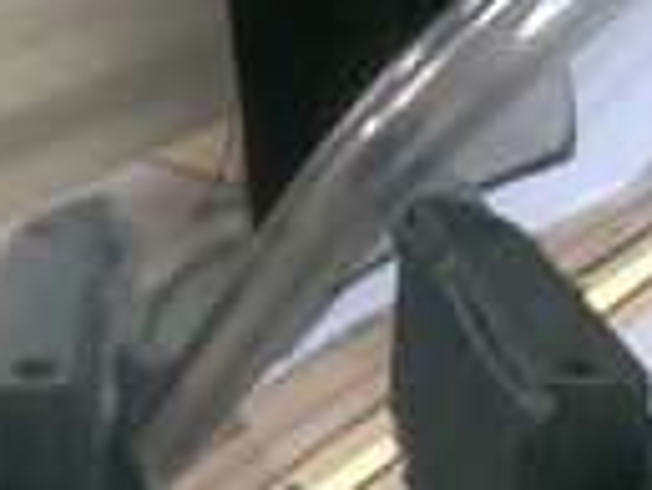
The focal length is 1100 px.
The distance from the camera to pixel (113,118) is 166cm.
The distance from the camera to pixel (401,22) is 143cm.
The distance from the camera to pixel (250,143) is 143cm.
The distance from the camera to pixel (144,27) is 166cm.
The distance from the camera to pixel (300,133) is 148cm.
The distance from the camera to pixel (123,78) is 166cm.
